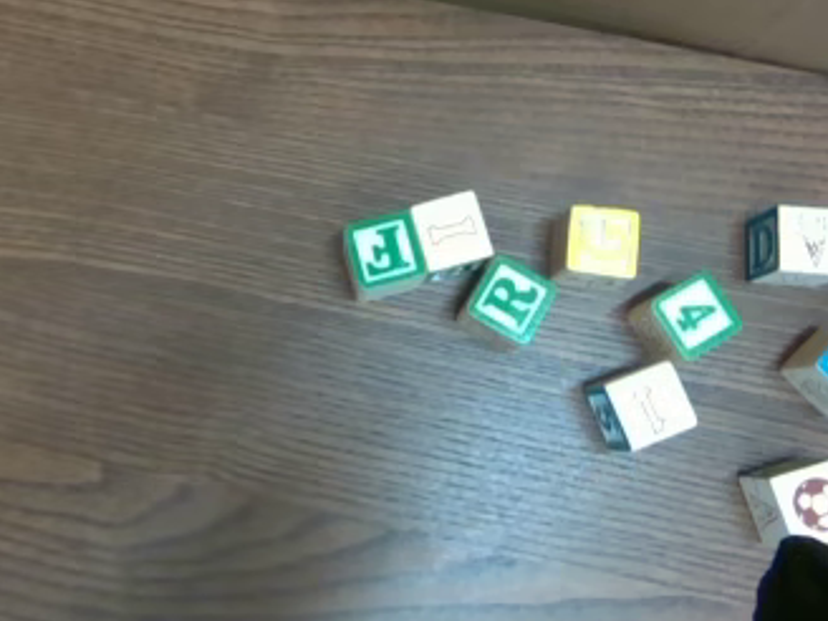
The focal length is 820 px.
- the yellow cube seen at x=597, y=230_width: 4cm.
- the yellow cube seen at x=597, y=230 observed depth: 36cm.
